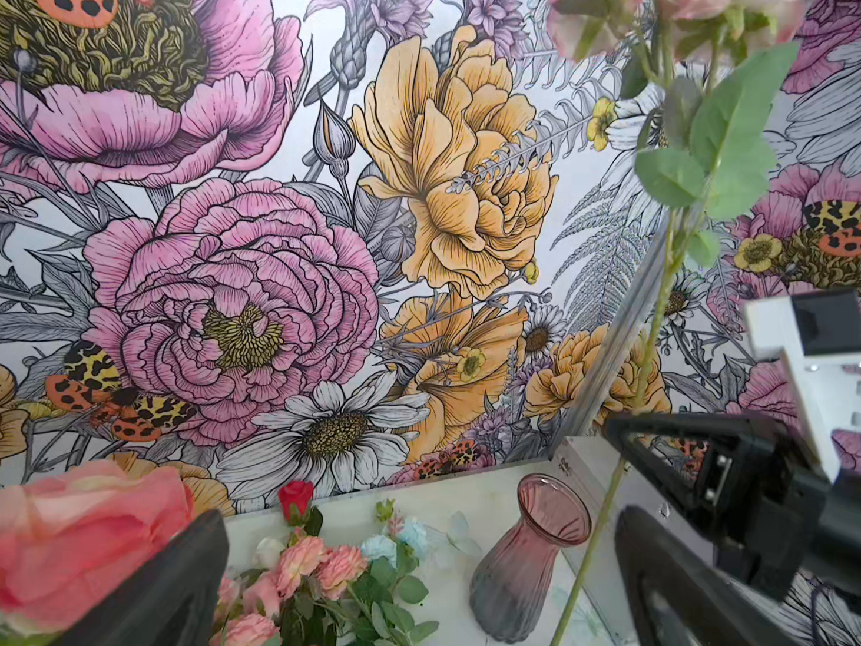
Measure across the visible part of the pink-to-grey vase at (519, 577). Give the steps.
Real span ≈ 22.7 cm
Edge pixels: (490, 635), (566, 486)
Span in the image = √((566 - 490)² + (635 - 486)²) = 167 px
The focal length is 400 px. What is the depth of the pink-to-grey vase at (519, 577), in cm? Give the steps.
Depth = focal length · real span / span in the image = 400 · 22.7 / 167 = 54.4 cm
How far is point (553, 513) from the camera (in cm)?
53.9
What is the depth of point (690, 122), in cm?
23.6
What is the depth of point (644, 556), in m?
0.087
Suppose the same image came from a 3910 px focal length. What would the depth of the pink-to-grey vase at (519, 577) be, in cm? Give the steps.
Depth = focal length · real span / span in the image = 3910 · 22.7 / 167 = 531.5 cm
